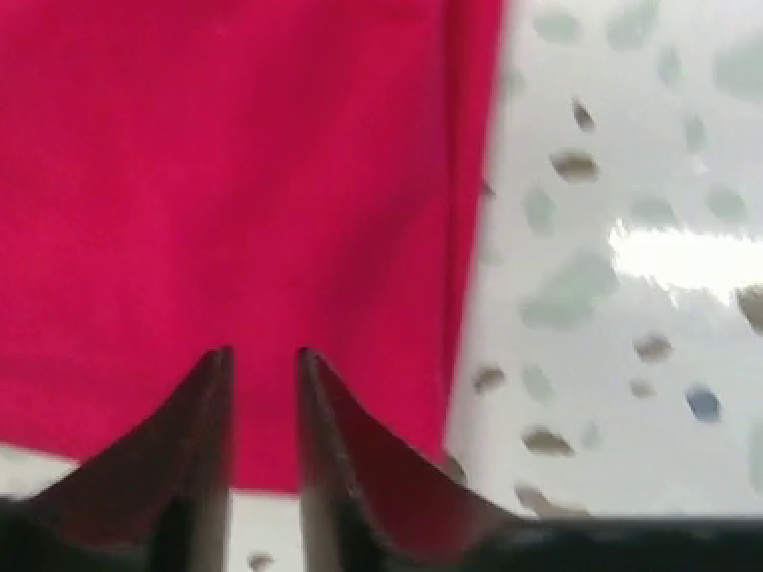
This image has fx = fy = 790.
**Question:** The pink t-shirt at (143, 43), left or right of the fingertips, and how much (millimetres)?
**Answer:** left: 31

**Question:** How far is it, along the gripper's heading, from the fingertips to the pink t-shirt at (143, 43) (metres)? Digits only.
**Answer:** 0.095

